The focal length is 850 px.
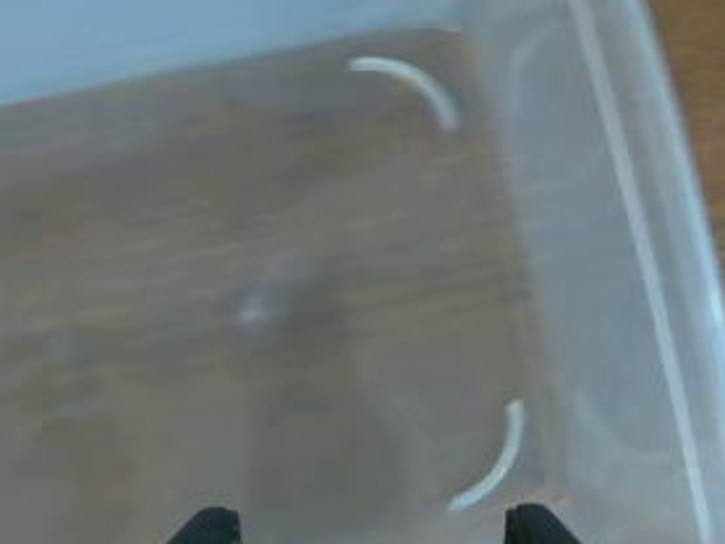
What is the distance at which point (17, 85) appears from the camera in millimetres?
272

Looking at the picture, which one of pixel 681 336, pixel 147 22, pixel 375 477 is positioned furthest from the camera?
pixel 375 477

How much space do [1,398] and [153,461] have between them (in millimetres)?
51

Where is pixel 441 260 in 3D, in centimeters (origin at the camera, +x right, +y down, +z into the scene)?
(2.6, -0.4, 27.9)

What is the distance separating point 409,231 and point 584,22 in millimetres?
106

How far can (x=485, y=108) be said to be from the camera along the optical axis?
0.285 meters

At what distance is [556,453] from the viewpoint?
0.275 metres

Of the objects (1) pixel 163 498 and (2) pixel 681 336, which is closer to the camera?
(2) pixel 681 336

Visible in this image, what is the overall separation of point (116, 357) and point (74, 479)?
4.0 cm

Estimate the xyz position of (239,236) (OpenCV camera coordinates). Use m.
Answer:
(-0.040, -0.012, 0.276)

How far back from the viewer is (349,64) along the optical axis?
284 millimetres

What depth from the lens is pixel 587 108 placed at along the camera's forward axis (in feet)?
0.631

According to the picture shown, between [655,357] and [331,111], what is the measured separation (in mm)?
143

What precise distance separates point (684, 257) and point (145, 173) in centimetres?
17.2

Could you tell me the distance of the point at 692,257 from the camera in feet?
0.593

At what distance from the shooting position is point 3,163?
275mm

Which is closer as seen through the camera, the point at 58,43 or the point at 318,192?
the point at 58,43

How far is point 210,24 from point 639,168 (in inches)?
5.55

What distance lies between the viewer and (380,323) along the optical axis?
0.906ft

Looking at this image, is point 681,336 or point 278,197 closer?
point 681,336

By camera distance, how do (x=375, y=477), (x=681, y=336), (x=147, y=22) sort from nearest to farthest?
1. (x=681, y=336)
2. (x=147, y=22)
3. (x=375, y=477)

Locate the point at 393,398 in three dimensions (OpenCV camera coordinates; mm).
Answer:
(10, 40, 274)

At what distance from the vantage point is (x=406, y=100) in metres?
0.284
